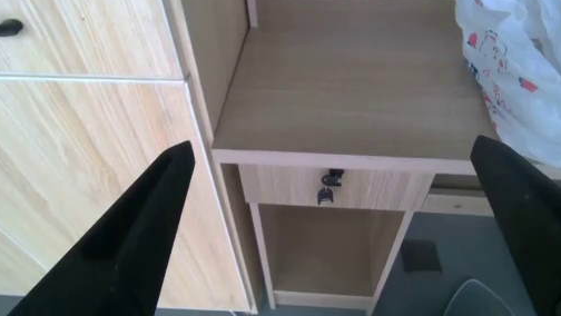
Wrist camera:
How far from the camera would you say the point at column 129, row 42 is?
39.0 cm
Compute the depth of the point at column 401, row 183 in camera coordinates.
53.8 cm
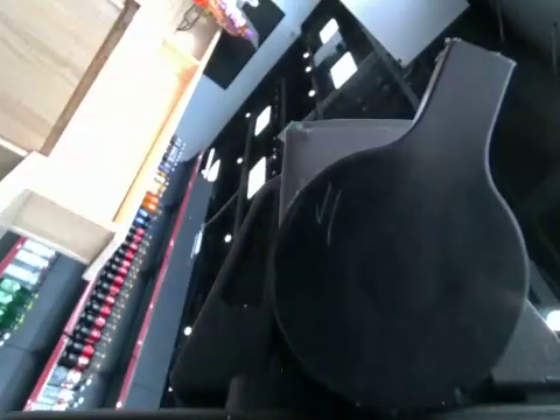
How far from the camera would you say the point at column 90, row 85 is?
61.3 cm
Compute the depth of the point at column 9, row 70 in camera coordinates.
60.2 cm
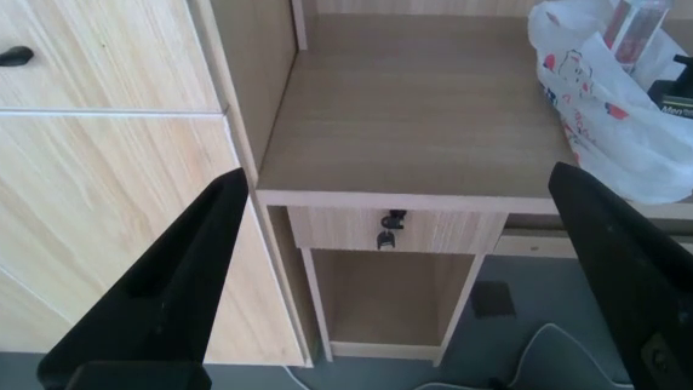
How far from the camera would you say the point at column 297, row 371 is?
100.9 cm
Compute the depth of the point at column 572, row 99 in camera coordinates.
48.0 cm
